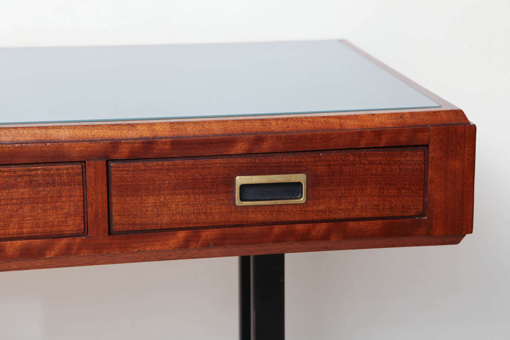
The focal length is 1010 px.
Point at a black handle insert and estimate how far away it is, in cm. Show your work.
Position in the image: (271, 191)
Opposite edges: (239, 193), (302, 190)
Size in pixels = √((302 − 239)² + (193 − 190)²) = 63 px
Actual size ≈ 8.1 cm
Depth = focal length × actual size / size in pixels = 1010 × 8.1 / 63 = 129.9 cm
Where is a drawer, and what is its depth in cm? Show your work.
Position in the image: (218, 187)
Opposite edges: (110, 198), (424, 180)
Size in pixels = √((424 − 110)² + (198 − 180)²) = 315 px
Actual size ≈ 39.8 cm
Depth = focal length × actual size / size in pixels = 1010 × 39.8 / 315 = 127.6 cm
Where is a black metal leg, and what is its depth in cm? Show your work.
Position in the image: (261, 297)
Opposite edges: (261, 339), (262, 256)
Size in pixels = √((262 − 261)² + (339 − 256)²) = 83 px
Actual size ≈ 11.7 cm
Depth = focal length × actual size / size in pixels = 1010 × 11.7 / 83 = 142.4 cm
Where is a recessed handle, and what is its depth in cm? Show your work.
Position in the image: (271, 189)
Opposite edges: (236, 191), (306, 187)
Size in pixels = √((306 − 236)² + (191 − 187)²) = 70 px
Actual size ≈ 9.0 cm
Depth = focal length × actual size / size in pixels = 1010 × 9.0 / 70 = 129.9 cm
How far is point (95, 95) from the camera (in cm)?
133.5
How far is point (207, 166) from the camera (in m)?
1.257
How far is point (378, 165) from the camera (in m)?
1.280
